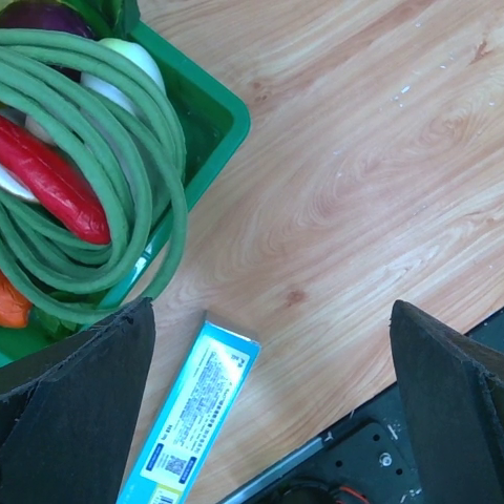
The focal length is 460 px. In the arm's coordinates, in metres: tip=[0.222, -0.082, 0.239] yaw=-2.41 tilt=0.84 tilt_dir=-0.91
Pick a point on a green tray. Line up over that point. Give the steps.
Green tray: at (213, 114)
Spot straight below the gripper: (250, 260)
Offset right in the image: about -0.029 m
Offset up in the image: about 0.111 m
Image right, in the arm's axes = (cos(yaw), sin(yaw)) = (cos(-2.41), sin(-2.41)) = (-0.744, -0.668)
Image up, in the arm's axes = (-sin(yaw), cos(yaw)) = (0.668, -0.744)
Move = offset right * image right + offset up * image up = -0.029 * (-0.744, -0.668) + 0.111 * (0.668, -0.744) = (0.096, -0.063) m
New position = tip + move = (0.222, -0.082) + (0.096, -0.063) = (0.318, -0.145) m
Distance to move = sqrt(0.096^2 + (-0.063)^2) = 0.115 m
Lined up to begin with (within 0.02 m)? 0.115 >= 0.02, so no
